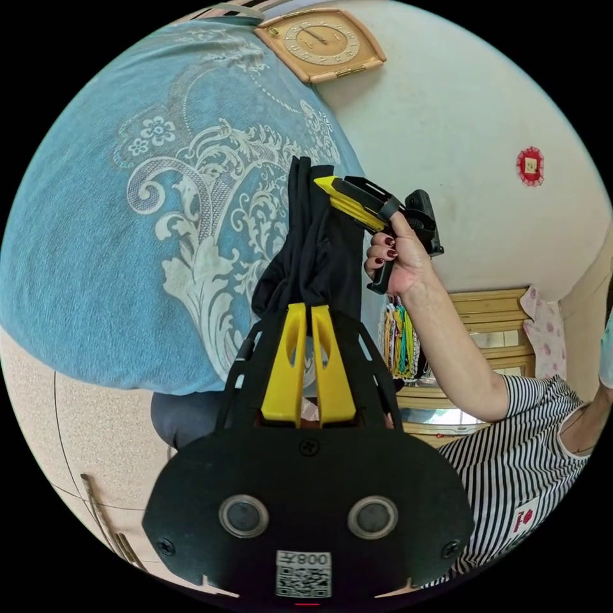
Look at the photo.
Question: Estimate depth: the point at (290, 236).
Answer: 12.0 inches

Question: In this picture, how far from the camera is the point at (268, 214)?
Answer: 11.1 inches

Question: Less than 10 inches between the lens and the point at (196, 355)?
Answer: Yes

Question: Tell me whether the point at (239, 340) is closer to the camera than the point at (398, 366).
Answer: Yes

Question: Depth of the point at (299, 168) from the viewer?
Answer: 13.1 inches

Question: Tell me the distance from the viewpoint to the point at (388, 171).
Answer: 39.0 inches

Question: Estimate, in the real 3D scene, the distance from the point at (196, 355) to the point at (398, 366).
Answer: 49.1 inches

